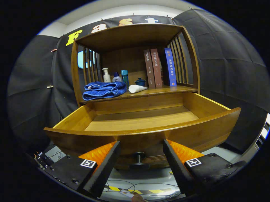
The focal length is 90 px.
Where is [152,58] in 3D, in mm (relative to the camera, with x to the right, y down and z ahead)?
(100, -283, 474)

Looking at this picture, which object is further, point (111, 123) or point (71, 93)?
point (71, 93)

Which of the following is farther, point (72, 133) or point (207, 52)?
point (207, 52)

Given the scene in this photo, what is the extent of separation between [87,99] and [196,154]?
42.6cm

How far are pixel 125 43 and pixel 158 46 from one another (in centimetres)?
25.8

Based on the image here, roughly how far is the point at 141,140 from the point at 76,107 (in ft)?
4.132

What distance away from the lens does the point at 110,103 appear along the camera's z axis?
17.99 inches

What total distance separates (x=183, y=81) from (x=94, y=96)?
46.7 cm

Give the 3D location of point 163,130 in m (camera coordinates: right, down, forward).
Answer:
(0.042, 0.052, 0.127)

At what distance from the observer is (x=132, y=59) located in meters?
0.632

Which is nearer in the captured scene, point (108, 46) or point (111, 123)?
point (111, 123)

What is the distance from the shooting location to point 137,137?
5.17 inches

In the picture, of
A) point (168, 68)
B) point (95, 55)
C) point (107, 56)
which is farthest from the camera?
point (107, 56)

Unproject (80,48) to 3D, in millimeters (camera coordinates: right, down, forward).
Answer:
(-778, -837, 897)

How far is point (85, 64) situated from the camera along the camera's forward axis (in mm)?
423

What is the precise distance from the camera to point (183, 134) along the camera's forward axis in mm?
129

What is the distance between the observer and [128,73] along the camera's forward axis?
26.23 inches

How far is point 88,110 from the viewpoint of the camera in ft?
1.325

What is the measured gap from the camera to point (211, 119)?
4.75 inches

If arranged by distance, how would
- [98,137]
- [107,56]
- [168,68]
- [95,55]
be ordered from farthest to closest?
1. [107,56]
2. [95,55]
3. [168,68]
4. [98,137]

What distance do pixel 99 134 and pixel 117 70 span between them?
629 mm

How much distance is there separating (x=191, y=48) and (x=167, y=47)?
184 millimetres

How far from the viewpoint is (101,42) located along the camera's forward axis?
1.394 ft
